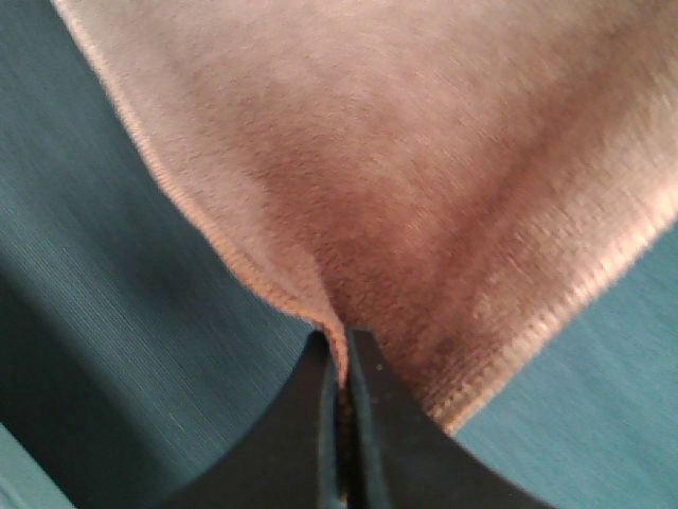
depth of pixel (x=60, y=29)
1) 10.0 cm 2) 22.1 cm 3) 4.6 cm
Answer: 2) 22.1 cm
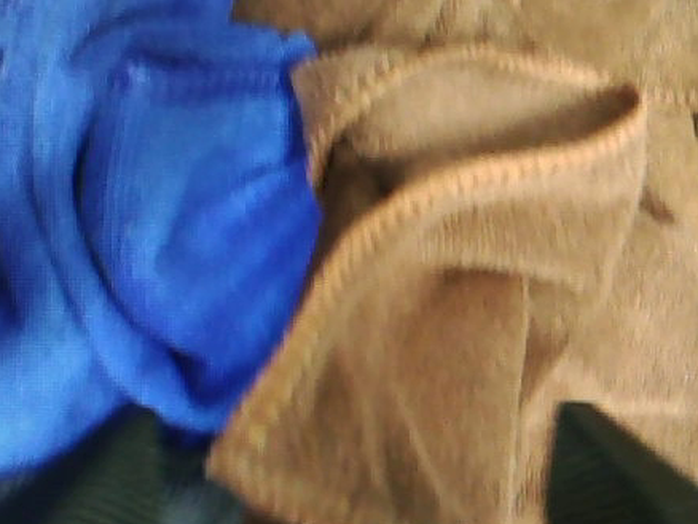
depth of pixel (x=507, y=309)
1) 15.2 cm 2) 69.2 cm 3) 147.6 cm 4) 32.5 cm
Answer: 1) 15.2 cm
